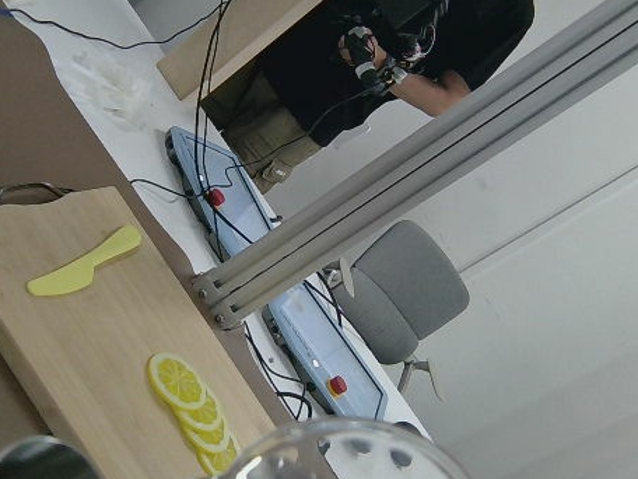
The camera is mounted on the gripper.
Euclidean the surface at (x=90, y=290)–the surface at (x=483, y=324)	2.29 m
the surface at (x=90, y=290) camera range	0.53 m
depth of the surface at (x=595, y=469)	2.51 m
